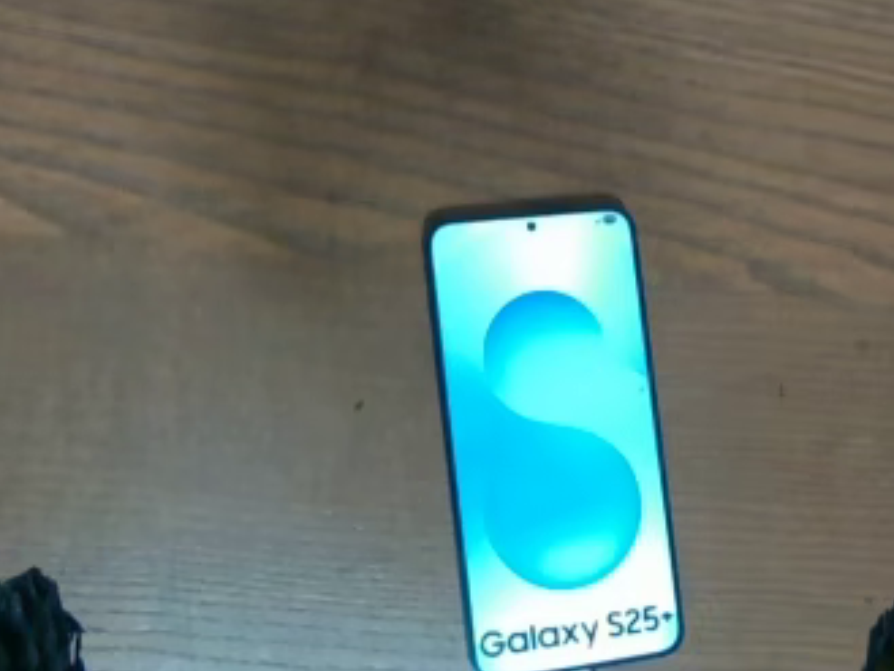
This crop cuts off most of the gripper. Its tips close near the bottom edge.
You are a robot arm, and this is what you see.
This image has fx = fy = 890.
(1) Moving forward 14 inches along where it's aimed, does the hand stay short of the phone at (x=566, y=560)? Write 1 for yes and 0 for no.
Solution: 0
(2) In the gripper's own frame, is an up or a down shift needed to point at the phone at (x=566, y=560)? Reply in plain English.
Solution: It's down in the gripper's frame.
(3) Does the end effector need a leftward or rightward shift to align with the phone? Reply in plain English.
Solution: That's right.
